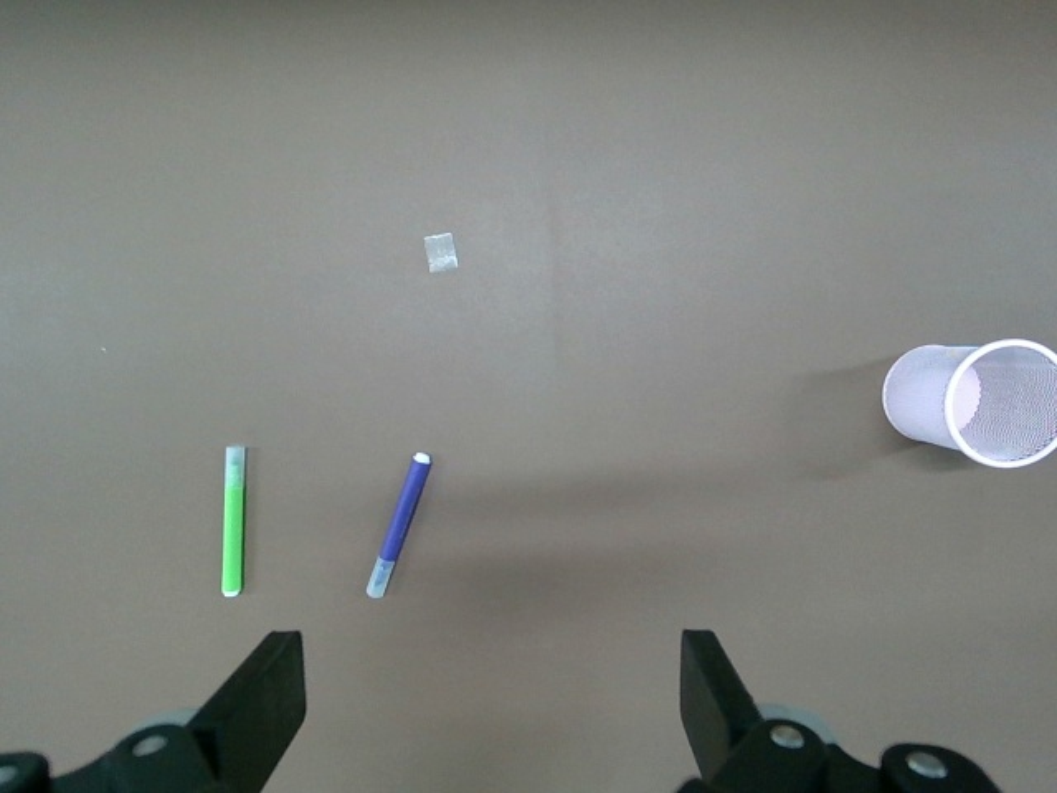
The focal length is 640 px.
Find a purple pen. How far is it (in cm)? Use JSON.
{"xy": [420, 463], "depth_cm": 53.7}
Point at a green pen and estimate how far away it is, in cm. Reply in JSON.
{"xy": [236, 453], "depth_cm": 54.9}
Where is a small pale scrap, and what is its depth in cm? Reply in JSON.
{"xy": [441, 256], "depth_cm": 53.3}
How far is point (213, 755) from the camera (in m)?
0.111
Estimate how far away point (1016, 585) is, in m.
0.542
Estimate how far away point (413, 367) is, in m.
0.541
